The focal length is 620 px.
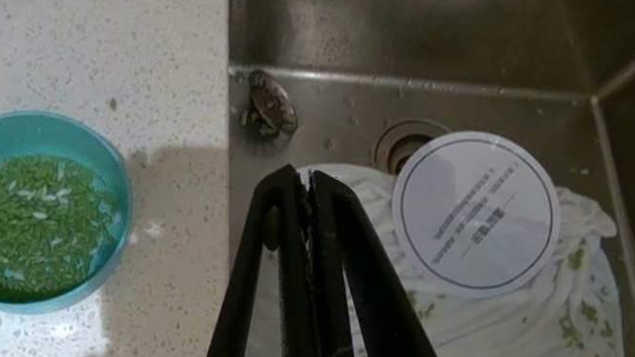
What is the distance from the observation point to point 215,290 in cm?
37.9

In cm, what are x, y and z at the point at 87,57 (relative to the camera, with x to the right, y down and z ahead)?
(-16.0, -8.4, 41.8)

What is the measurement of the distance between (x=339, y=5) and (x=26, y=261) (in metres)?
0.40

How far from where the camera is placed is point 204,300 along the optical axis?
1.229ft

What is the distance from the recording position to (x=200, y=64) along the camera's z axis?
1.441ft

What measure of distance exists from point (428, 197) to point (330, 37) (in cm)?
19.7

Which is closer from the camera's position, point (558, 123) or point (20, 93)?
point (20, 93)

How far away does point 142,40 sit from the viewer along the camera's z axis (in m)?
0.43

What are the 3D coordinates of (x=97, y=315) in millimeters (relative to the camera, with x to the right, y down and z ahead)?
(-132, 82, 353)

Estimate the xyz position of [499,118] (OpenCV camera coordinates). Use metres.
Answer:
(0.209, -0.068, 0.757)

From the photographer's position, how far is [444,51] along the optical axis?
693 millimetres

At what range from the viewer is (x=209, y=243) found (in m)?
0.39

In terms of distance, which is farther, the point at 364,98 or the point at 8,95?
the point at 364,98

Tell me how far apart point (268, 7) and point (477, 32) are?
22.0 cm

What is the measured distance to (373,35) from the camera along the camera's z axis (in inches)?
26.06

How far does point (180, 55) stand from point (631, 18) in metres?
0.48

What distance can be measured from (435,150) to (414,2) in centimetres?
15.4

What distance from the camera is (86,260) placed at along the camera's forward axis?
13.90 inches

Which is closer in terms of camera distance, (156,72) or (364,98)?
(156,72)

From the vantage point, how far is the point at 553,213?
683mm

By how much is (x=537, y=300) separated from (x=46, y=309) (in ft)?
1.73
